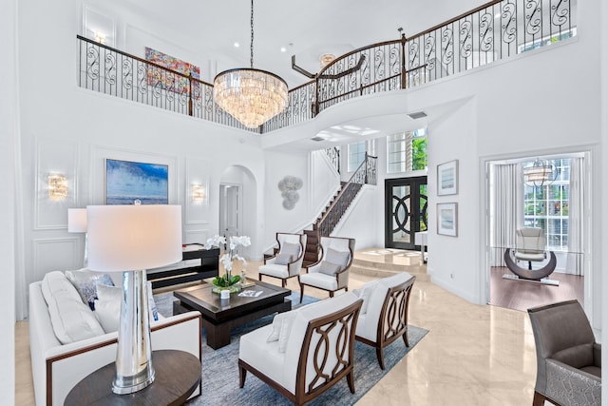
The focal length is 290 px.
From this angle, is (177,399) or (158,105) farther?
(158,105)

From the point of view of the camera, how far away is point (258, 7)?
6.12 meters

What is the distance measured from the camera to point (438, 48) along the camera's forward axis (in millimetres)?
7176

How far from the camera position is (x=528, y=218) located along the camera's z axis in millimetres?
6629

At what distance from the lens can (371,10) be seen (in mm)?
6285

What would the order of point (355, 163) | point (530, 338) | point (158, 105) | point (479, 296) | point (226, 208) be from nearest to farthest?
point (530, 338)
point (479, 296)
point (158, 105)
point (226, 208)
point (355, 163)

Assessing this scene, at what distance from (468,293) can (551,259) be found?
2017 millimetres

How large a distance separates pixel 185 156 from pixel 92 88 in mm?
2232

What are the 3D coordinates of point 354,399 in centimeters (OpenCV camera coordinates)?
(41, 160, 237)

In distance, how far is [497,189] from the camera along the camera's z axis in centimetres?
692

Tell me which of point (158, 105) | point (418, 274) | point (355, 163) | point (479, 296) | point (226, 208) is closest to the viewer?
point (479, 296)

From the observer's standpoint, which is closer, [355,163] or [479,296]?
[479,296]

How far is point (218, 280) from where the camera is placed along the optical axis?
382 cm

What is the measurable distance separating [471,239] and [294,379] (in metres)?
3.90

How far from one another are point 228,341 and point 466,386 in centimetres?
238

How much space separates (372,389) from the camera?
2504mm

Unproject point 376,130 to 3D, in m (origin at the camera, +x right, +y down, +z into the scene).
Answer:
(1.60, -1.59, 6.40)

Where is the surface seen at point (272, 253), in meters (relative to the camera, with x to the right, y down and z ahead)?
(-0.91, 1.44, 8.29)

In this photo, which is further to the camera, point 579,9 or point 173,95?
point 173,95

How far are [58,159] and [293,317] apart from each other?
5.08 meters

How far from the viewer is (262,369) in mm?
2254

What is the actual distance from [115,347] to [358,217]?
25.3ft

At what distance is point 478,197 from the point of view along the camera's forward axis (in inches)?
180
